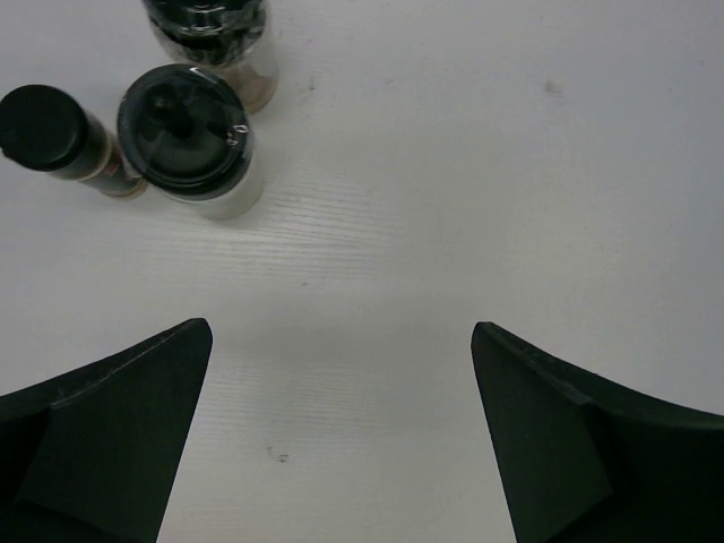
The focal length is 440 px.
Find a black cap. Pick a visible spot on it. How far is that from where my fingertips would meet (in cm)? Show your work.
Where the fingertips would meet: at (341, 329), depth ≈ 14.9 cm
Black cap: at (43, 123), depth ≈ 20.5 cm
Forward = object depth − fingertip depth = 20.5 − 14.9 = 5.6 cm
Right of the fingertips ≈ -14.2 cm
Down from the fingertips ≈ -9.0 cm
Straight-line distance = √(forward² + right² + down²) = √(5.6² + (-14.2)² + (-9.0)²) = 17.7 cm
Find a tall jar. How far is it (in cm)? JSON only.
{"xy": [222, 36], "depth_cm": 21.4}
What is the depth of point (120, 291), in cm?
30.8
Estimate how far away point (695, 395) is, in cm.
37.4
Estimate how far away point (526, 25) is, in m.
0.35
